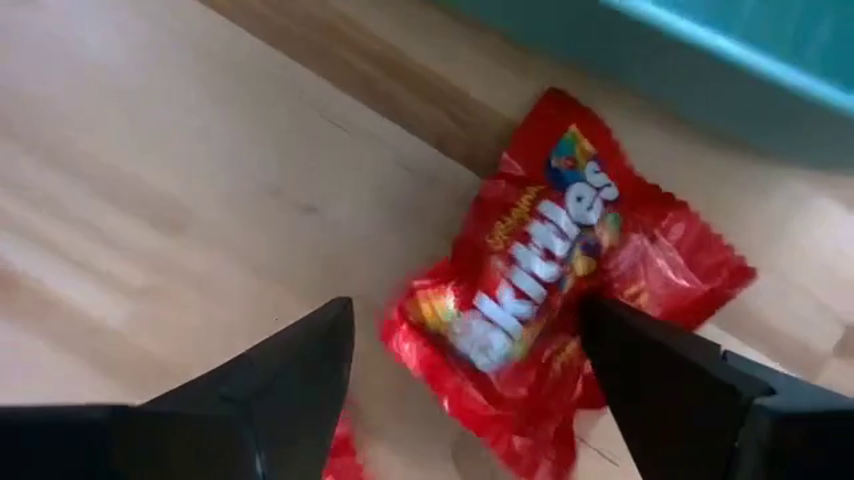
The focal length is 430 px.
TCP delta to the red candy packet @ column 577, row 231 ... 20 mm right, 25 mm up and 8 mm back
